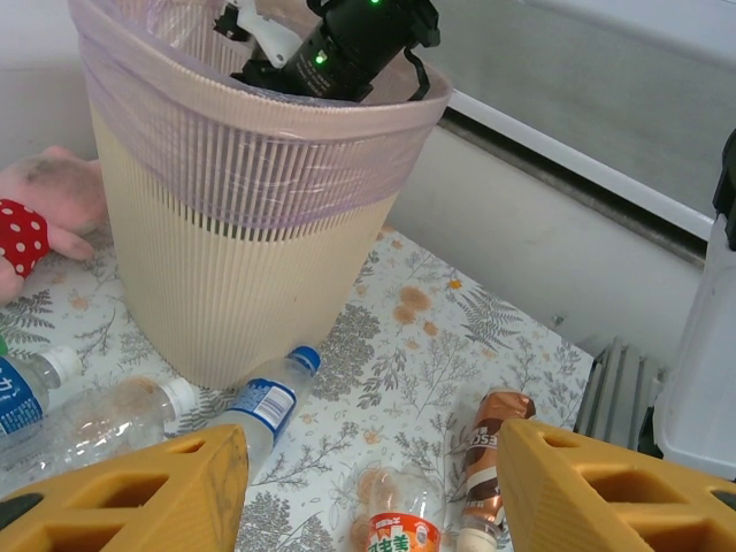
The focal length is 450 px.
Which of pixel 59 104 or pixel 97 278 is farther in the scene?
pixel 59 104

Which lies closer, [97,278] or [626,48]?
[97,278]

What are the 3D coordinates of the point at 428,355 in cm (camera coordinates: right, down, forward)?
(8.1, 9.8, 55.9)

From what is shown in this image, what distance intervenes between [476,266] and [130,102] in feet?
2.260

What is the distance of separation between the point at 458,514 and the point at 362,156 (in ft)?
1.096

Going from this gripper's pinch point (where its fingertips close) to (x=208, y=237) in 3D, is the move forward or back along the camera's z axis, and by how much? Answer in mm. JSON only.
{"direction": "forward", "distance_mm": 216}

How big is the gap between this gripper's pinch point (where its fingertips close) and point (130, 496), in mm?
45

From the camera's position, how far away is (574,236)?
28.92 inches

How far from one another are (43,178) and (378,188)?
367 mm

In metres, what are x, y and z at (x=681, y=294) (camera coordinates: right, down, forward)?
(0.484, 0.029, 0.682)

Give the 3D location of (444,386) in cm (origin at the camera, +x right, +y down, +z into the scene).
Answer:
(9.5, 13.0, 52.9)

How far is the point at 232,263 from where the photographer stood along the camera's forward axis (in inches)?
12.85

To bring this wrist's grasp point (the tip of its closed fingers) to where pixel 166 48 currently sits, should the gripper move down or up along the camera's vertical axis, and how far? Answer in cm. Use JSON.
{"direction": "up", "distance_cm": 15.9}

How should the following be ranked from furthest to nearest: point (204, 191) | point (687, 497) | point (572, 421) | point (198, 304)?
1. point (572, 421)
2. point (198, 304)
3. point (204, 191)
4. point (687, 497)

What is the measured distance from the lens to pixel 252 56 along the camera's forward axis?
377 millimetres

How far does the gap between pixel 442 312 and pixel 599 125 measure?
1.132 ft

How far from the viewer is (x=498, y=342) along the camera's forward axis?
2.026 feet

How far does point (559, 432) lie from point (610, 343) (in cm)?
73.6

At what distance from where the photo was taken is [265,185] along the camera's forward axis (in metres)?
0.281

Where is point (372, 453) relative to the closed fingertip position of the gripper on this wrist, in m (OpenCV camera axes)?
(0.007, 0.137, 0.344)

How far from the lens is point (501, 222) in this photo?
793mm

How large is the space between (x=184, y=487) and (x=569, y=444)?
6.3 cm

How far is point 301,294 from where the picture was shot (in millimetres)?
393

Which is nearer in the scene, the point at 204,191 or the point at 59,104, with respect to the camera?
the point at 204,191

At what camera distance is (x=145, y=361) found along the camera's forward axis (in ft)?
1.443

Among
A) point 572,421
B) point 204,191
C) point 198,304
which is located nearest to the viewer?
point 204,191

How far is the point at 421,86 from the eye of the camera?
36.9 centimetres
